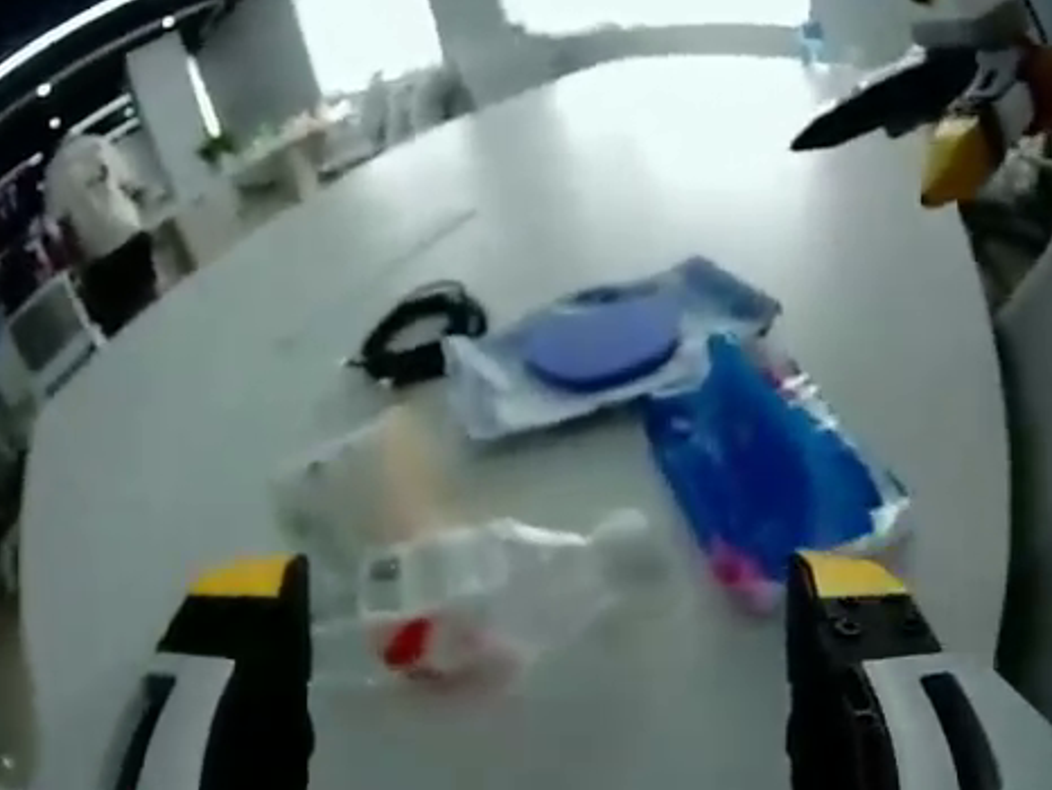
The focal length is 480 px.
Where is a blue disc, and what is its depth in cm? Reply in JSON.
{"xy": [597, 341], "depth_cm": 31.0}
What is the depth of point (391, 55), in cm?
298.9
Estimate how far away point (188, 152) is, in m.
3.793
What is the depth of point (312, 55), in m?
3.329
